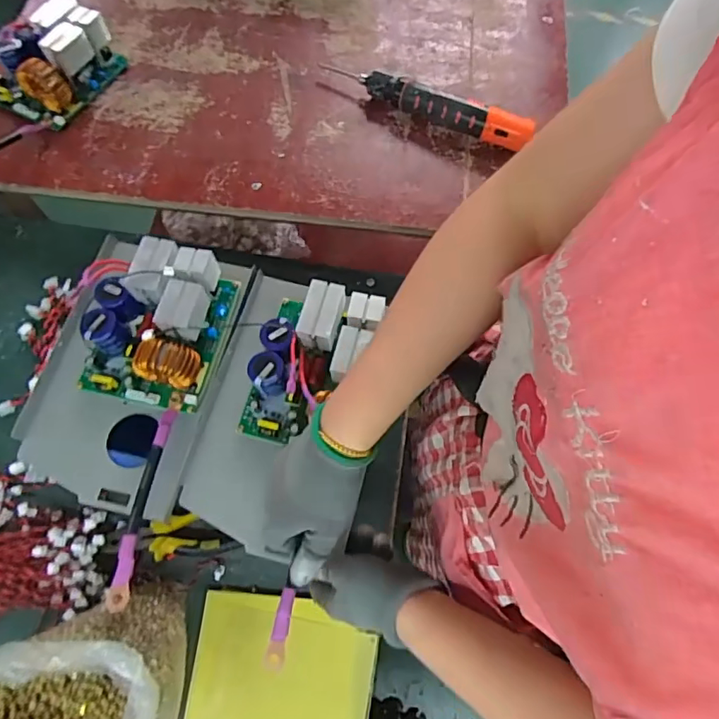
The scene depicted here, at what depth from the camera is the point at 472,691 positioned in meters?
0.354

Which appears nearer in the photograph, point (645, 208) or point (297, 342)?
point (645, 208)

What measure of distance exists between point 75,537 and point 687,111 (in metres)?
0.607

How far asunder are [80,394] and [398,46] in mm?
625

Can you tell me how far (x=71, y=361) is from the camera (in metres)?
0.536

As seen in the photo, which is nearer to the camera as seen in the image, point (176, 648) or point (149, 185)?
point (176, 648)

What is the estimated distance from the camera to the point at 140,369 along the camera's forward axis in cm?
49.0

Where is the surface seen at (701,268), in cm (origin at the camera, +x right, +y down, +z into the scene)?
(11.4, -3.0, 17.0)

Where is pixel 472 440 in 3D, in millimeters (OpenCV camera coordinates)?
(86, 61, 400)

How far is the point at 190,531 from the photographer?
56.2 centimetres

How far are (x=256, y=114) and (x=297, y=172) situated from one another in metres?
0.114

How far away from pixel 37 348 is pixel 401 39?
642 mm

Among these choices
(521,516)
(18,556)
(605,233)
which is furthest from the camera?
(18,556)

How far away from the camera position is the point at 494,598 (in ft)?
1.302

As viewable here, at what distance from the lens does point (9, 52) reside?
66.8 centimetres

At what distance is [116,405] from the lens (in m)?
0.529

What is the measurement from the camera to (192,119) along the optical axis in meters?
0.687

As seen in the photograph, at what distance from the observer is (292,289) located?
23.12 inches

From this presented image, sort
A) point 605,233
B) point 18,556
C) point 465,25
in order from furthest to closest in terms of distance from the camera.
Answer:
point 465,25 > point 18,556 > point 605,233

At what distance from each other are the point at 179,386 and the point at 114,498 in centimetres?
11.8

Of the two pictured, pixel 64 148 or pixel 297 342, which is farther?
pixel 64 148

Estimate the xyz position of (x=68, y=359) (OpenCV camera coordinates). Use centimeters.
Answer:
(-29.3, -0.1, 53.7)

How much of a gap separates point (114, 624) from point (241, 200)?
1.511 ft
